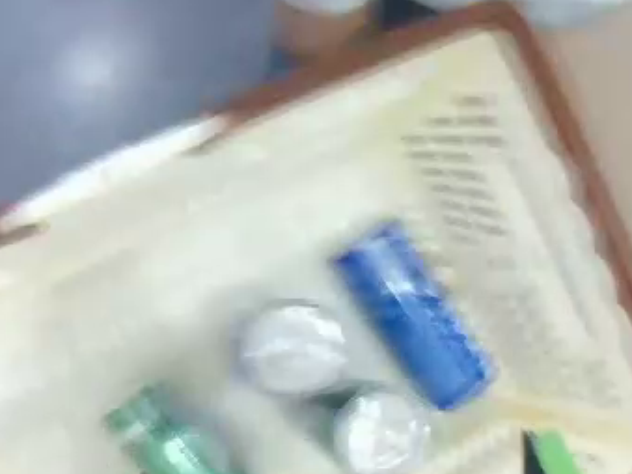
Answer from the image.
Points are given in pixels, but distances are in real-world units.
Point (x=483, y=446) lies at a distance from point (x=179, y=379) of about 21 cm.
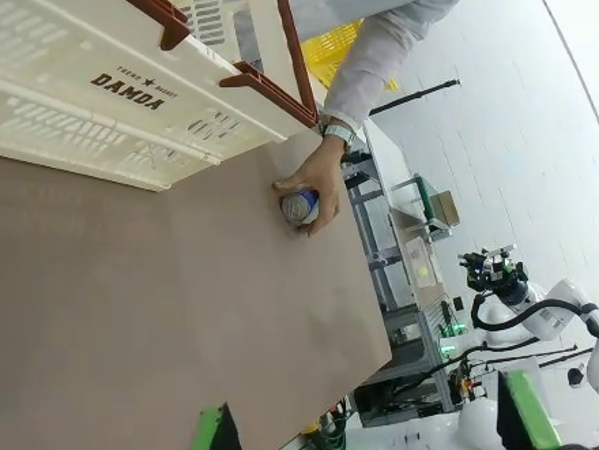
Point (x=31, y=15) lies at a distance from point (x=267, y=8) of about 33 cm.
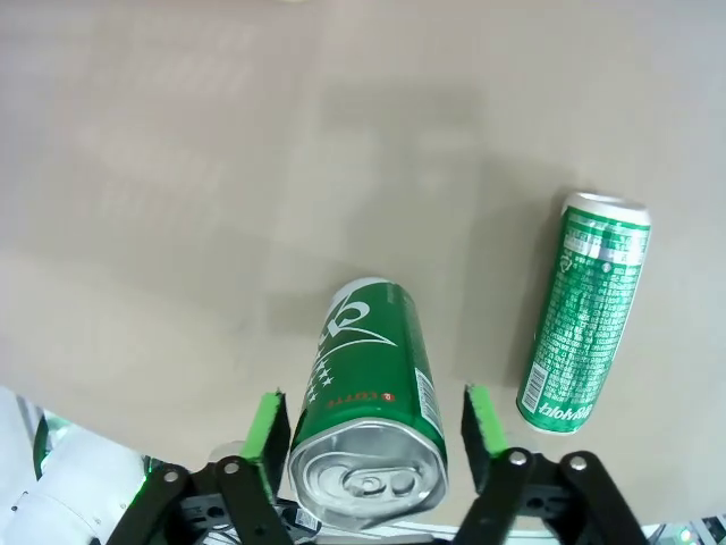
Point (x=491, y=365) lies at a distance from point (x=177, y=505) of about 20 cm.
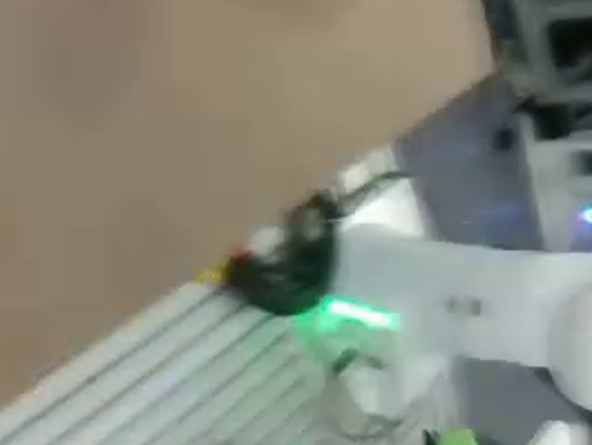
Point (x=530, y=36) lies at a distance from point (x=50, y=65) of about 205 cm.
